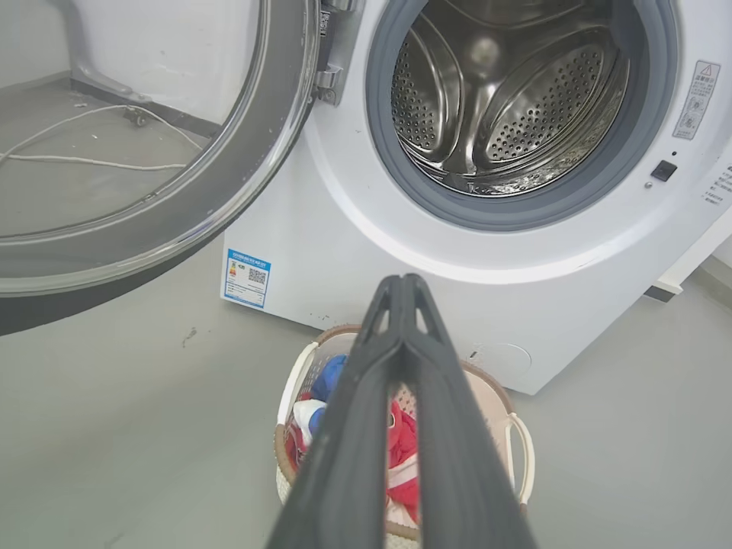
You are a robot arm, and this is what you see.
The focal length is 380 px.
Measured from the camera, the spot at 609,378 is 84 cm away.
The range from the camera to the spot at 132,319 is 65 cm.
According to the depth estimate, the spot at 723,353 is 105 cm from the camera.
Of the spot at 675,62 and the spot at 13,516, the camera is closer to the spot at 675,62.
